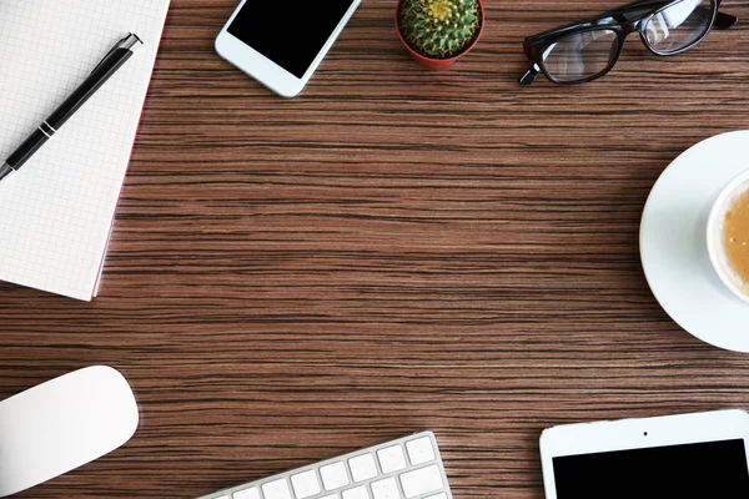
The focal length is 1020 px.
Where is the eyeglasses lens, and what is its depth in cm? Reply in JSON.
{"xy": [581, 55], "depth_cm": 67.9}
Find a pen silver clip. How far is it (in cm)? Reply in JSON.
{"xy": [121, 45], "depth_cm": 68.0}
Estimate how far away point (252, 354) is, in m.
0.688
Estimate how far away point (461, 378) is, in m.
0.688
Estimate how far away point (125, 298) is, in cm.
68.7
